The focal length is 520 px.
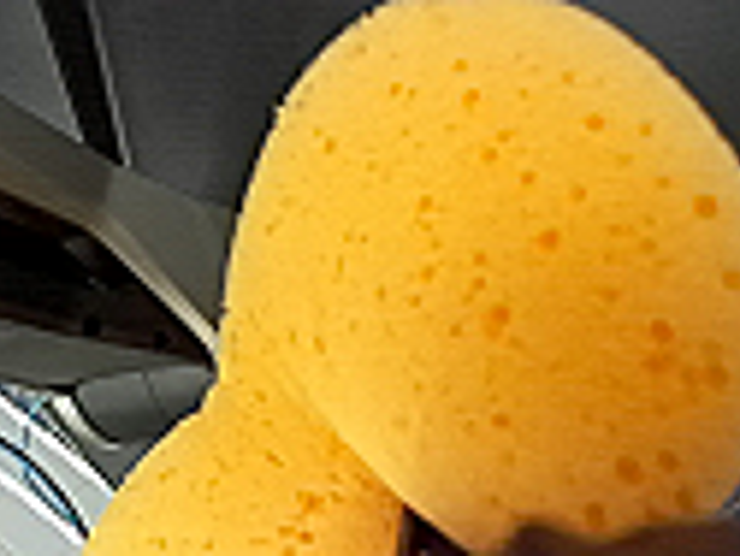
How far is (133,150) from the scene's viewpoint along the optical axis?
412 mm

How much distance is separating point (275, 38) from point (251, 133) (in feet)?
0.21

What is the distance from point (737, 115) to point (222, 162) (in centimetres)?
31.9

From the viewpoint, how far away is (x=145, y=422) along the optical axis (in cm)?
32.6

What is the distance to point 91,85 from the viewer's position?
39.9cm

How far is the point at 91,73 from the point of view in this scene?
0.40m

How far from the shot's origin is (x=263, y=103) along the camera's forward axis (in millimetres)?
358

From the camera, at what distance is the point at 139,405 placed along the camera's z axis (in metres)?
0.32

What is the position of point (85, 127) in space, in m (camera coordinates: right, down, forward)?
(-0.216, -0.115, 0.393)

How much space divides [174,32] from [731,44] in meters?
0.35

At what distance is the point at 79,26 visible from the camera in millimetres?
397

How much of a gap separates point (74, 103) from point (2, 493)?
2.749ft

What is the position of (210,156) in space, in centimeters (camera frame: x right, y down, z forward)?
(-12.0, -9.1, 38.9)

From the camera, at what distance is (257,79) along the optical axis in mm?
356

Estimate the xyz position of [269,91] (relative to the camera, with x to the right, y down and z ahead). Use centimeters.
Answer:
(-6.9, -12.8, 35.5)

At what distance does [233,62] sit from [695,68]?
28.1 centimetres

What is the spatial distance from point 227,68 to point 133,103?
0.311ft

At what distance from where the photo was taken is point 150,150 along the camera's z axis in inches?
16.03
